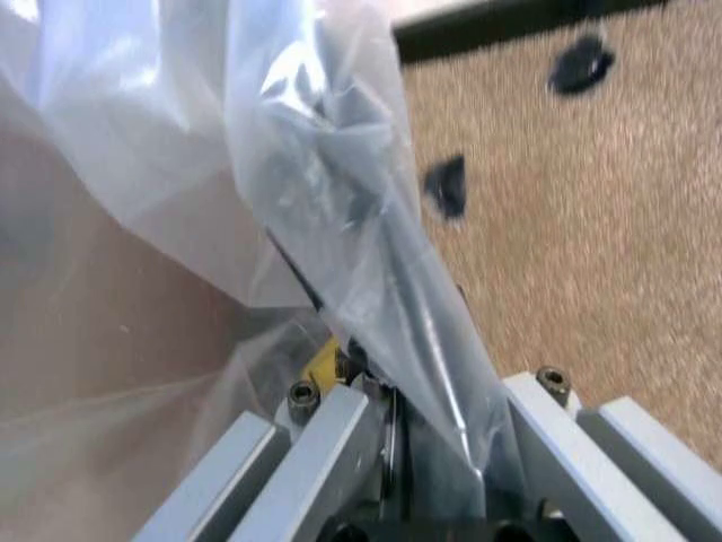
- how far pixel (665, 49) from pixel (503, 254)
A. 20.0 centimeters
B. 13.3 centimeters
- A
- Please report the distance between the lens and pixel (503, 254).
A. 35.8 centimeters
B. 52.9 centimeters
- A
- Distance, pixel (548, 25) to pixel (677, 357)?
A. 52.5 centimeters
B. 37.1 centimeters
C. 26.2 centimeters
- C
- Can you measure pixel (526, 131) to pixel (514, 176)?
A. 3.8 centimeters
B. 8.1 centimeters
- A
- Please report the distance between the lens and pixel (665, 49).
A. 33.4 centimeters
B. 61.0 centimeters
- A
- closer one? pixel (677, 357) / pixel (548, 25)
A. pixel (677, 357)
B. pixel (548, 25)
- A
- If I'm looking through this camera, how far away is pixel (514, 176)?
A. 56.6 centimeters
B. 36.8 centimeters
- B
